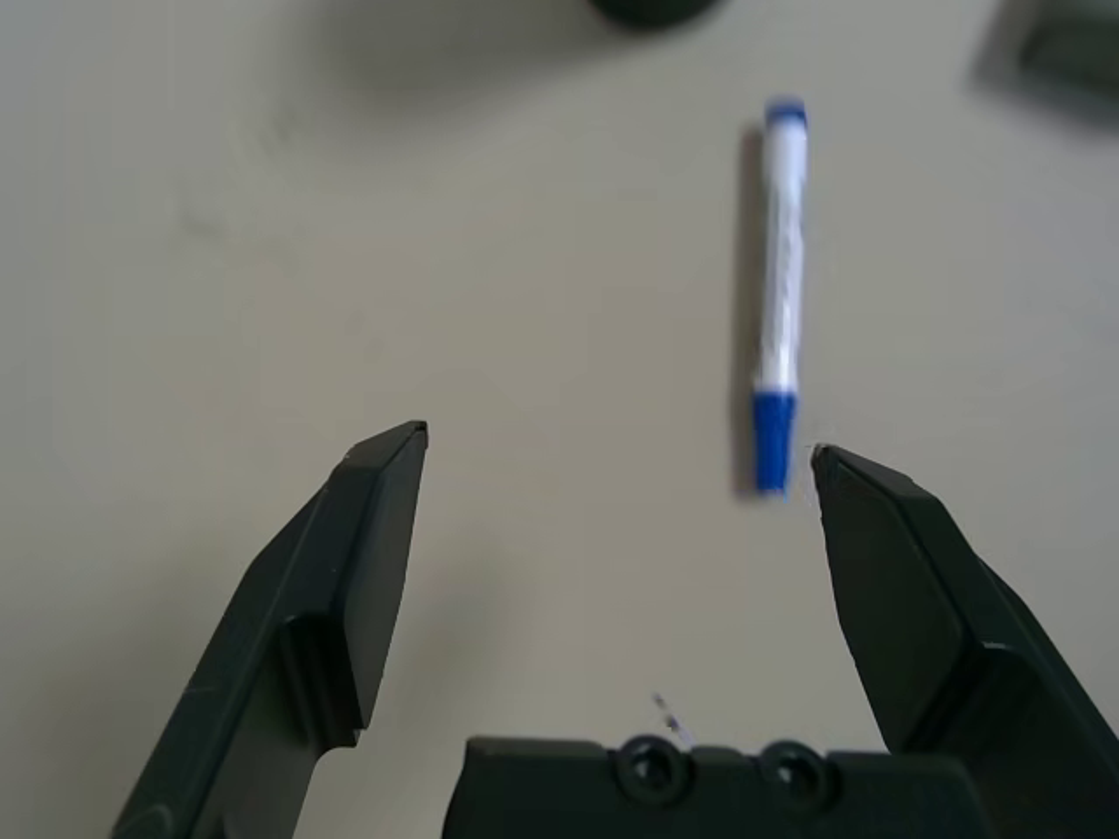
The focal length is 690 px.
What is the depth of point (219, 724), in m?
0.07
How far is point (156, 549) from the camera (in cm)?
25.8
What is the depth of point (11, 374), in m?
0.27
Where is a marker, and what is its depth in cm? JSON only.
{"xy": [787, 123], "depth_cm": 22.6}
